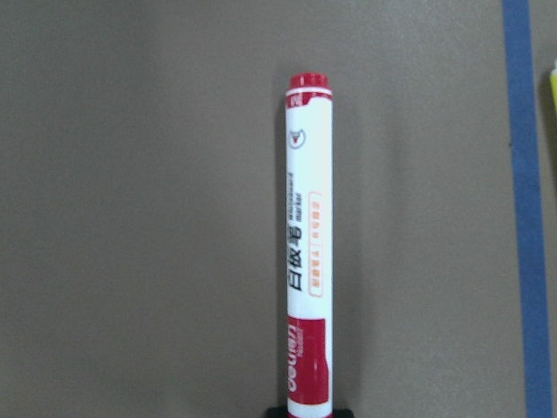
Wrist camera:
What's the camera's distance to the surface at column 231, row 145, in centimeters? 14.7
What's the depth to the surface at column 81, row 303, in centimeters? 14.6
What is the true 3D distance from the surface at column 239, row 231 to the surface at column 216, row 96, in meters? 0.048
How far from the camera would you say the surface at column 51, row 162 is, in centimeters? 14.5
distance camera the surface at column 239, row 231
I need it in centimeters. 14.7
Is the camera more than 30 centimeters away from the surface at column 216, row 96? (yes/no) No
